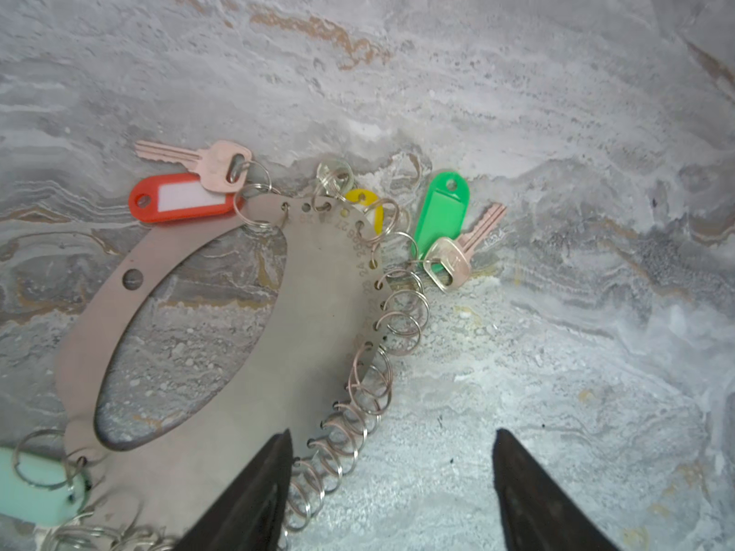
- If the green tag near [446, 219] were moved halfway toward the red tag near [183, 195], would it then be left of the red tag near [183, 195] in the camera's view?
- No
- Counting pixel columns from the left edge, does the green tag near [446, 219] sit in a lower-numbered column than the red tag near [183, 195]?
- No
